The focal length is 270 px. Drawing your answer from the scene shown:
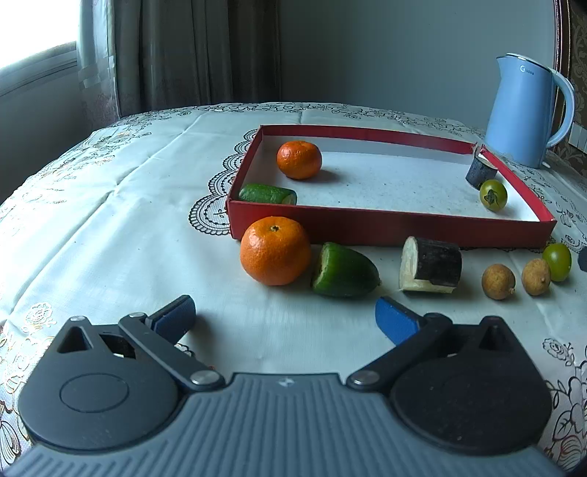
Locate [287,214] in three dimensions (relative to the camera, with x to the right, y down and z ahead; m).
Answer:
(0.001, -0.012, 0.176)

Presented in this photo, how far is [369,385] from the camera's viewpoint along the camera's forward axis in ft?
0.188

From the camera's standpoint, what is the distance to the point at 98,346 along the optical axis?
0.067 meters

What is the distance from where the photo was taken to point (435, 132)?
1.519 ft

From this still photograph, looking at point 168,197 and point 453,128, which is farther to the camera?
point 453,128

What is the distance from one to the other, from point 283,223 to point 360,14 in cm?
121.6

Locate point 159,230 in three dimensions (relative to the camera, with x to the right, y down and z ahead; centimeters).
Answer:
(-10.4, -0.3, 20.8)

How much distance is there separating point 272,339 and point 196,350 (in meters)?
0.041

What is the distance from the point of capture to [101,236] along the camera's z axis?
7.92 inches

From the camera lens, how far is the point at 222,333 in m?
0.138

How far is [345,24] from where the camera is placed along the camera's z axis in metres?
0.918

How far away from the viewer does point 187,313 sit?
0.418 feet

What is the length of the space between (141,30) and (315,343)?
33.55 inches

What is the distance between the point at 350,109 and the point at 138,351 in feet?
1.967

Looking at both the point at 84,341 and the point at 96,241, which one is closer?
the point at 84,341

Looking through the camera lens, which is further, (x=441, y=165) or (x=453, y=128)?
(x=453, y=128)

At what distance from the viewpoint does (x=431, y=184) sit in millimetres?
273
